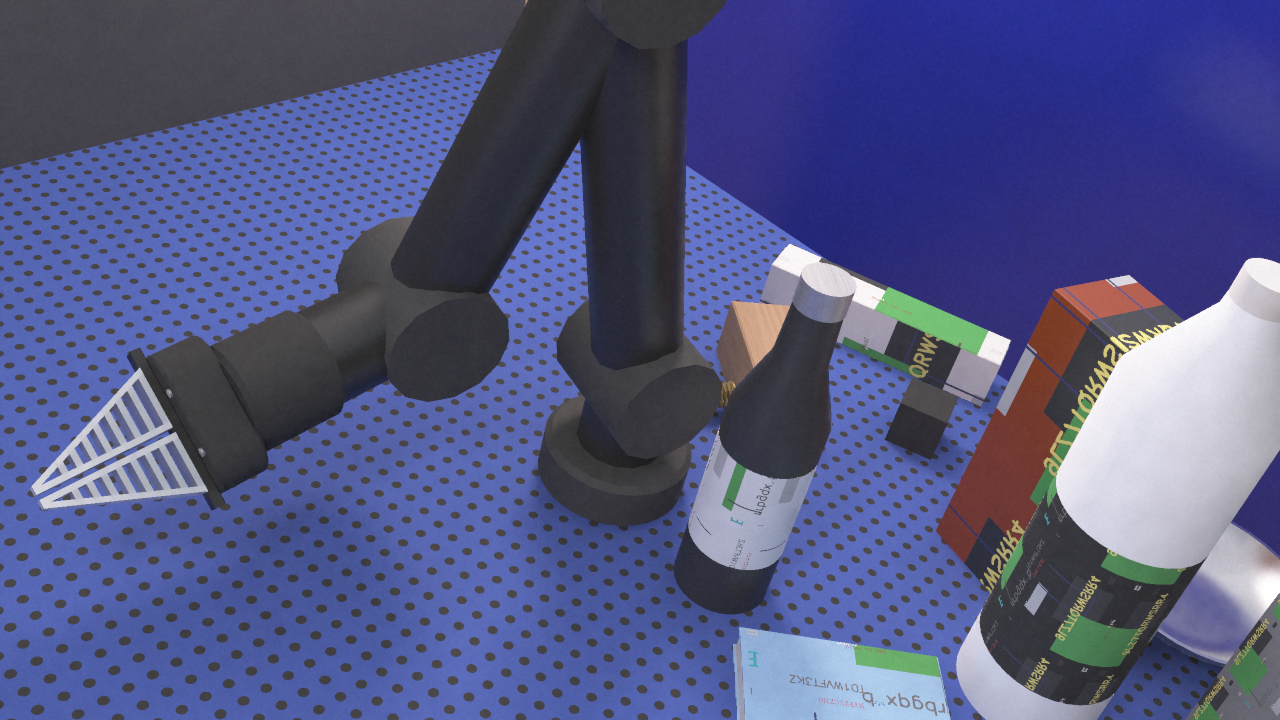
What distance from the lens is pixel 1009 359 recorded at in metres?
1.451

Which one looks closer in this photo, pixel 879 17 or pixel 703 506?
pixel 703 506

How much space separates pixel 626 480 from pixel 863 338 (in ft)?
0.977

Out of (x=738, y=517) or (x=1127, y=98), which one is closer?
(x=738, y=517)

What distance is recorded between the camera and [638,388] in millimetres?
793

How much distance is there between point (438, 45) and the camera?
128.4 centimetres

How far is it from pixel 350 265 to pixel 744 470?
0.252 meters

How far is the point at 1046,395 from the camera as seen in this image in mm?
820

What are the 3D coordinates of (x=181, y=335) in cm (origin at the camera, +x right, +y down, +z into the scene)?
(-30.9, -1.7, 91.8)

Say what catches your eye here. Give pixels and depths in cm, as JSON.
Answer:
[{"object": "box", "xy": [903, 331], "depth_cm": 104.6}, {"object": "bottle", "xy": [765, 453], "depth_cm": 74.7}]

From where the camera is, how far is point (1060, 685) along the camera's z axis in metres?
0.766

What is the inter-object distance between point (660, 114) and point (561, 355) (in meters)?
0.218

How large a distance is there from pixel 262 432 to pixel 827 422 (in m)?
0.304

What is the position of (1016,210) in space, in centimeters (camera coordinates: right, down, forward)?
(38.3, -15.2, 138.6)

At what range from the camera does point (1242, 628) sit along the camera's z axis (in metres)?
0.910

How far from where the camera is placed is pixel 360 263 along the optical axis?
2.527 ft

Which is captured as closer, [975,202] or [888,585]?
[888,585]

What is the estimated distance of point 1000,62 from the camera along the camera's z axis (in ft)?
4.406
